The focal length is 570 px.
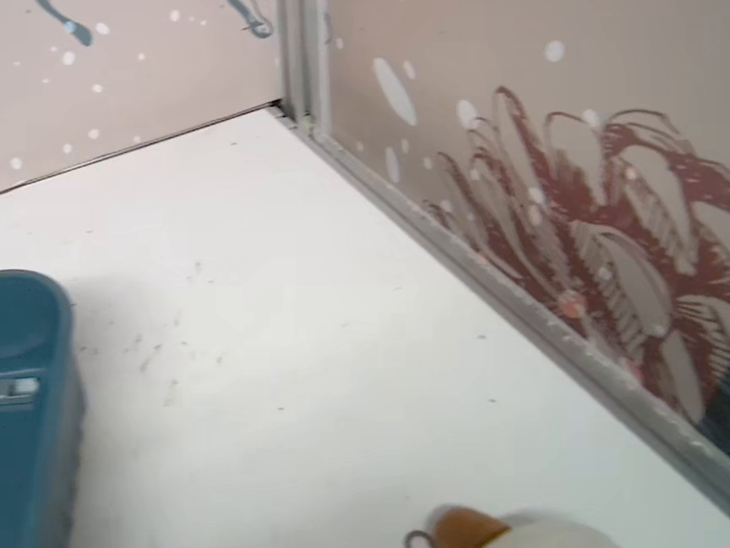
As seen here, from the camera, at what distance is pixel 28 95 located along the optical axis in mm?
463

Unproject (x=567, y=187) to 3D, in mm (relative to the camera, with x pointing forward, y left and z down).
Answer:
(363, -106, -45)

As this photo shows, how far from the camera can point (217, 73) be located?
0.55m

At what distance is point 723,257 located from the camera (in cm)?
30.3

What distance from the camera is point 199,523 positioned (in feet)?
0.79

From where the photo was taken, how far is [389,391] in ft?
1.00

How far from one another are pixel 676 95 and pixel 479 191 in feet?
0.49

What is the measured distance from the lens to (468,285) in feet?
1.21

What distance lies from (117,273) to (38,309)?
0.10m

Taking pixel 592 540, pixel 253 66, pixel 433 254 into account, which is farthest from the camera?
pixel 253 66

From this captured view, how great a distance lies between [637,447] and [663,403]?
0.08 m

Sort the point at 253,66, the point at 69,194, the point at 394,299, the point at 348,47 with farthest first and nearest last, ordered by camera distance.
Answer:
1. the point at 253,66
2. the point at 348,47
3. the point at 69,194
4. the point at 394,299

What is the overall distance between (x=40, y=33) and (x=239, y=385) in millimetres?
361

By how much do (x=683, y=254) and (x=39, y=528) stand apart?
306 millimetres

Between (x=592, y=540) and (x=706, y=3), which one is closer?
(x=592, y=540)

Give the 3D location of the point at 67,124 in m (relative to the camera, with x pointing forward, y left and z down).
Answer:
(0.493, 0.280, -0.134)

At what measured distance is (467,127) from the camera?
0.42 metres

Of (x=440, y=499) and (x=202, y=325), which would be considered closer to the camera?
(x=440, y=499)

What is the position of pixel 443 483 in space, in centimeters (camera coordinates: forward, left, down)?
(26.8, -3.2, 8.7)

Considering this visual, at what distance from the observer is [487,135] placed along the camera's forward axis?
404 mm

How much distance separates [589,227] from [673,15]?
0.358 ft

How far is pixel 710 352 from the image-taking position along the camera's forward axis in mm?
327

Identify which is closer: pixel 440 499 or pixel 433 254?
pixel 440 499
